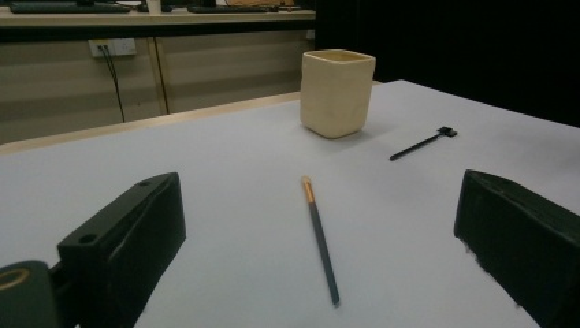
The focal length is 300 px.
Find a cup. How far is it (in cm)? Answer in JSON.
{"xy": [337, 70], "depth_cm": 37.8}
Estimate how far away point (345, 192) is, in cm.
32.2
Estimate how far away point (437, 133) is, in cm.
46.5
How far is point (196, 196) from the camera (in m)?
0.306
